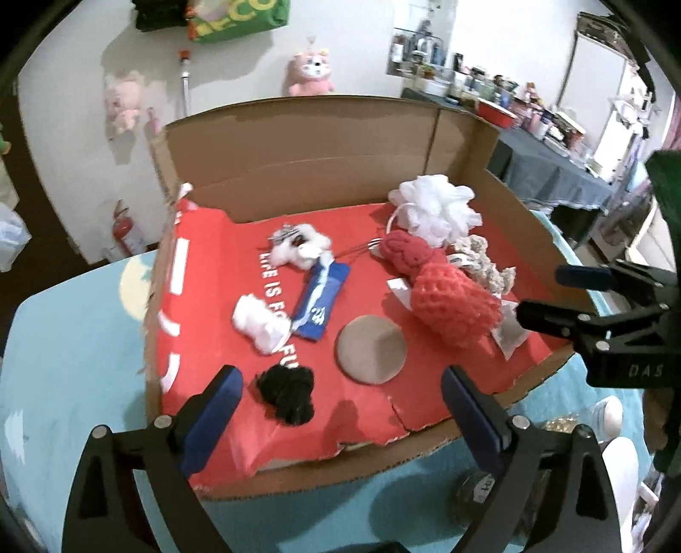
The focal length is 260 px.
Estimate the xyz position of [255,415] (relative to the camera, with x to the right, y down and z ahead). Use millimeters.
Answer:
(-61, 85, 164)

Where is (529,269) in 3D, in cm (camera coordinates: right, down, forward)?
(21.5, -3.0, 24.0)

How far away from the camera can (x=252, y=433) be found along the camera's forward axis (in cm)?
15.4

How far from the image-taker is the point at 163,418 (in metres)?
0.065

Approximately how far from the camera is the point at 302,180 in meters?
0.259

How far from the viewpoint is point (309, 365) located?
191 mm

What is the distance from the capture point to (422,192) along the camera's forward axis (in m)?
0.247

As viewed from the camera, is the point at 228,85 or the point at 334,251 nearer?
the point at 334,251

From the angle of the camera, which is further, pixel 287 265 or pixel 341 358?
pixel 287 265

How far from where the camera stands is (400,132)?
24.0cm

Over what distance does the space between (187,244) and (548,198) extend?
3.580 ft

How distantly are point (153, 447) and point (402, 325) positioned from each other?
198mm

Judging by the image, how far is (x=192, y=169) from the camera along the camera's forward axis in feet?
0.664

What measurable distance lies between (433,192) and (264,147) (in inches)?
6.93

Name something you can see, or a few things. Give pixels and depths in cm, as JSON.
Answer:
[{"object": "blue packet", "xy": [320, 302], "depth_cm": 20.6}, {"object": "black pom-pom", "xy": [287, 394], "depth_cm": 14.6}, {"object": "cardboard box", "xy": [307, 145], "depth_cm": 22.7}]

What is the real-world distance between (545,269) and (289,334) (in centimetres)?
26.8

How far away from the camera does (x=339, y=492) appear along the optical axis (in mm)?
141

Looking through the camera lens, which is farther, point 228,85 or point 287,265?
point 228,85
